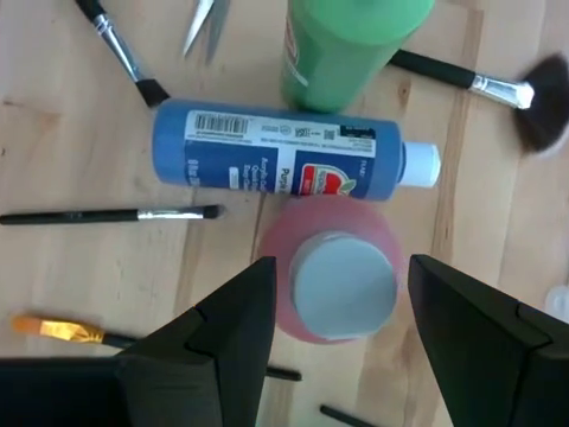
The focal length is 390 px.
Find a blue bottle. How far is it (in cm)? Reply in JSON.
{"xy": [287, 152], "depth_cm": 20.5}
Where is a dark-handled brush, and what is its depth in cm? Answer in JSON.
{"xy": [109, 216], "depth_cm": 24.1}
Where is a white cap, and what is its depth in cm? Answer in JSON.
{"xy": [343, 285], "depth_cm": 9.9}
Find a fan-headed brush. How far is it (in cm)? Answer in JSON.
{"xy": [494, 85], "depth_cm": 26.2}
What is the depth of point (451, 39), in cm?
26.5
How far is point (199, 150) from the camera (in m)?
0.203
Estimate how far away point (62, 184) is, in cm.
24.0
